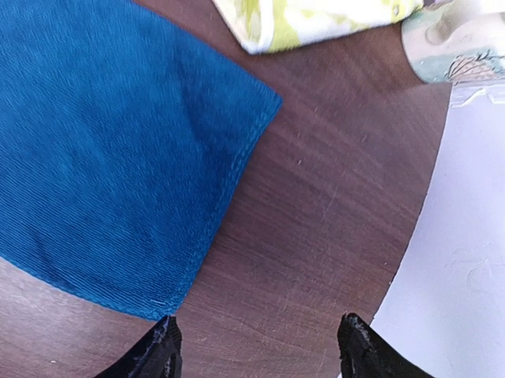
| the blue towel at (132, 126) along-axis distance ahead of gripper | 5.3 centimetres |
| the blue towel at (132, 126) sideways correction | left: 6.0 centimetres |
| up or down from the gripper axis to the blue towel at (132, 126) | up |
